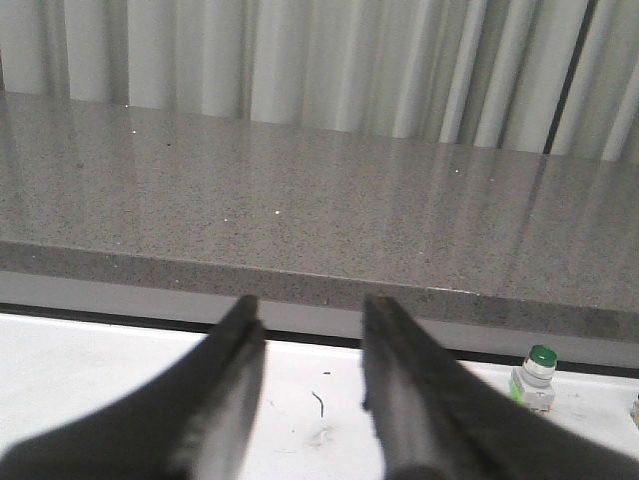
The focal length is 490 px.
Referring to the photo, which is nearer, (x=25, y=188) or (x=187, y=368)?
(x=187, y=368)

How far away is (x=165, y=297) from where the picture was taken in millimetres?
561

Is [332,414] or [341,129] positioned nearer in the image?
[332,414]

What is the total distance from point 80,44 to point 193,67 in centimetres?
23.7

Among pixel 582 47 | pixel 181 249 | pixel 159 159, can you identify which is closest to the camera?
pixel 181 249

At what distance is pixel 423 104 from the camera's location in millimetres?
1117

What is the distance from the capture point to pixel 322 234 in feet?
2.062

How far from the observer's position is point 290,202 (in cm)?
71.1

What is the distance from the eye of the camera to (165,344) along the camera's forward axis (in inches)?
21.70

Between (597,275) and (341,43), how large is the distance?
692 millimetres

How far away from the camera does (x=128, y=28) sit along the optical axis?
1.060 metres

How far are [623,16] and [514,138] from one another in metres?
0.315

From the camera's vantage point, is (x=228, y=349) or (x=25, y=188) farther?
(x=25, y=188)

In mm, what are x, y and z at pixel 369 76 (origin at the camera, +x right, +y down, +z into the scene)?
(111, -316, 1098)

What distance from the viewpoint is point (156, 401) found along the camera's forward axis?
0.239ft

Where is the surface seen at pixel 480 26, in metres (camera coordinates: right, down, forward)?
(0.332, -0.396, 1.022)

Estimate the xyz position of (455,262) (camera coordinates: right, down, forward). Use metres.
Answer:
(0.164, 0.054, 0.593)

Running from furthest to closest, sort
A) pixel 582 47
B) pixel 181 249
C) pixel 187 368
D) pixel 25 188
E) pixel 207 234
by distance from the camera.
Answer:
pixel 582 47 > pixel 25 188 > pixel 207 234 > pixel 181 249 > pixel 187 368

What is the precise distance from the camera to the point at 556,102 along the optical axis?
1.080 metres

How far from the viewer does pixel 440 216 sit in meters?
0.720

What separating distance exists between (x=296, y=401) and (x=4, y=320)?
1.140ft

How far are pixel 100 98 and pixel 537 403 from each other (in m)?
1.062

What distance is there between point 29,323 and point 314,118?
0.761 m
